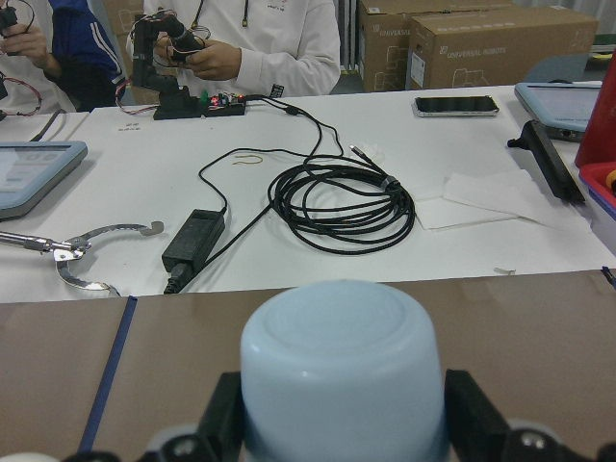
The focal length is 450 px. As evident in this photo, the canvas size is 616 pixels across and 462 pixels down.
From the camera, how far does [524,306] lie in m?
0.427

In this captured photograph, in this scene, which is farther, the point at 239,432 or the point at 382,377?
the point at 239,432

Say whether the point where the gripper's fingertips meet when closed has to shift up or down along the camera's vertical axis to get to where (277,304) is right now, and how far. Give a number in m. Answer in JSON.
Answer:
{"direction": "up", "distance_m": 0.033}

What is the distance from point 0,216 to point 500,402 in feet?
2.375

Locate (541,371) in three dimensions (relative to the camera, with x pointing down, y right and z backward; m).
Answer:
(0.117, 0.193, -0.373)

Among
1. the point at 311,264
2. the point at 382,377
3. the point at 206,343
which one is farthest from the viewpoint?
the point at 311,264

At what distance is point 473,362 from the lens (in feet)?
1.254

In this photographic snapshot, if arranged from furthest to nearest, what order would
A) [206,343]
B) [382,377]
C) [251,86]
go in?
[251,86]
[206,343]
[382,377]

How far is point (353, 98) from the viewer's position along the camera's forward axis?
40.55 inches

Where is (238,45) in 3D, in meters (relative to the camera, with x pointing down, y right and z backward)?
(-0.502, -0.194, -1.213)

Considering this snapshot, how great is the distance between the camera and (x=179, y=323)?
0.427 m

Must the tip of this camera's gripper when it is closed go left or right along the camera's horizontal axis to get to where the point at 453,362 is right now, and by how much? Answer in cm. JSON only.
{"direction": "right", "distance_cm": 11.1}

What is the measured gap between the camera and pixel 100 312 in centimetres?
44.2

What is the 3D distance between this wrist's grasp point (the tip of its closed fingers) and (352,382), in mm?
47

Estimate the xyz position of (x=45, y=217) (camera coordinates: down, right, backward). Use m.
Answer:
(-0.022, -0.418, -0.706)

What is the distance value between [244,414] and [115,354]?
1.016 ft

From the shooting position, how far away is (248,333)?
136mm

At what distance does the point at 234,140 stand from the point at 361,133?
9.93 inches

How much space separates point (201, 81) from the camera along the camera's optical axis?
1176 mm

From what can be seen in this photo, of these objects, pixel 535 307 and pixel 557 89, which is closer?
pixel 535 307

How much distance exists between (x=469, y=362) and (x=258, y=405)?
0.302m

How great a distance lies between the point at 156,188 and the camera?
0.762 meters

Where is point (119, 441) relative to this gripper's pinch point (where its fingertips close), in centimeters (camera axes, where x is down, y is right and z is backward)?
(10.3, -15.7, -18.0)

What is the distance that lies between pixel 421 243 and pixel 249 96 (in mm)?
590

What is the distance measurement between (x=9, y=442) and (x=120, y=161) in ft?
1.937

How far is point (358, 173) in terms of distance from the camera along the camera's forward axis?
75.0 centimetres
